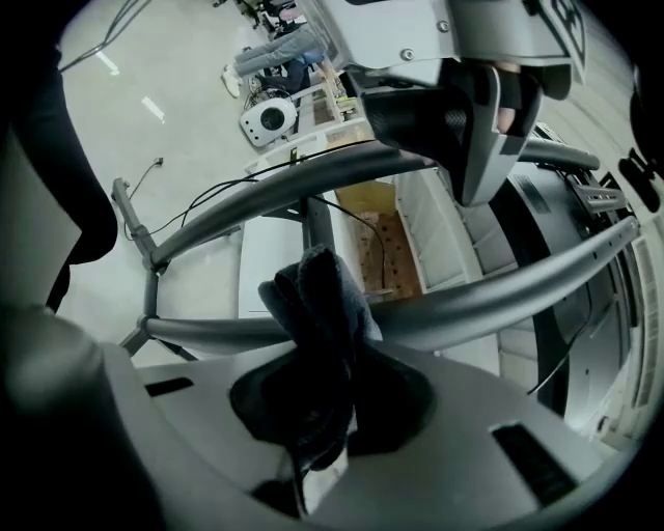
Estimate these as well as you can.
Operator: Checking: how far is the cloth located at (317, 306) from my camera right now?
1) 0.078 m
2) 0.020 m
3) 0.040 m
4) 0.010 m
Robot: 1
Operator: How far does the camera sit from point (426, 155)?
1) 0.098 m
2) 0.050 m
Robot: 1
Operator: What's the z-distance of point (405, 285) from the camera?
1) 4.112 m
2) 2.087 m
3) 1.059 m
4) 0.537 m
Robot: 3
